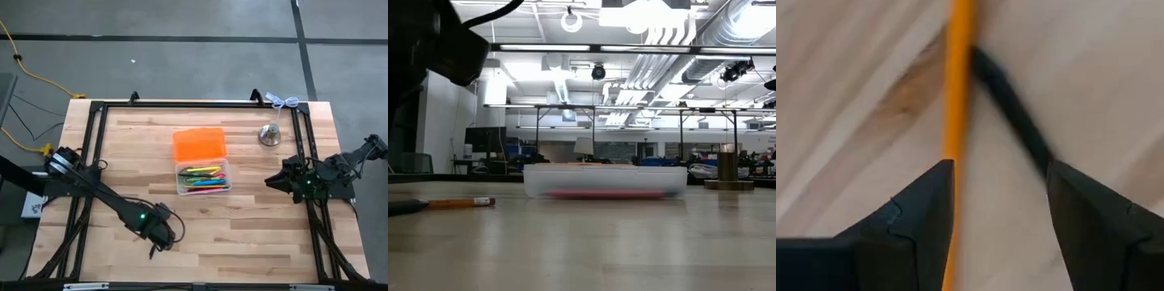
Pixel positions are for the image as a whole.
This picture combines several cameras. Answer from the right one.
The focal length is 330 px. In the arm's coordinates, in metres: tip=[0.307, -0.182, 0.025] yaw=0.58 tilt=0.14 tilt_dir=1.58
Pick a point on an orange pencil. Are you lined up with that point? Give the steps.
Orange pencil: at (957, 88)
Spot straight below the gripper: (995, 153)
Offset right in the picture ≈ -0.015 m
Offset up in the picture ≈ 0.028 m
Picture right, in the arm's axes = (cos(yaw), sin(yaw)) = (cos(0.58), sin(0.58)) = (0.836, 0.548)
Picture up, in the arm's axes = (-sin(yaw), cos(yaw)) = (-0.548, 0.836)
Move = offset right × picture right + offset up × picture up = -0.015 × (0.836, 0.548) + 0.028 × (-0.548, 0.836) = (-0.028, 0.015) m
Goal = tip + move = (0.307, -0.182) + (-0.028, 0.015) = (0.279, -0.167) m
Length of the move = √((-0.028)² + 0.015²) = 0.032 m
Lined up (within 0.02 m)? 0.032 ≥ 0.02, so no
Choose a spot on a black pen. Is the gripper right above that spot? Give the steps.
Black pen: at (1015, 118)
Spot straight below the gripper: (995, 153)
Offset right in the picture ≈ 0.008 m
Offset up in the picture ≈ 0.015 m
Picture right, in the arm's axes = (cos(yaw), sin(yaw)) = (cos(0.58), sin(0.58)) = (0.836, 0.548)
Picture up, in the arm's axes = (-sin(yaw), cos(yaw)) = (-0.548, 0.836)
Move = offset right × picture right + offset up × picture up = 0.008 × (0.836, 0.548) + 0.015 × (-0.548, 0.836) = (-0.002, 0.017) m
Goal = tip + move = (0.307, -0.182) + (-0.002, 0.017) = (0.305, -0.165) m
Length of the move = √((-0.002)² + 0.017²) = 0.017 m
Lined up (within 0.02 m)? 0.017 < 0.02, so yes
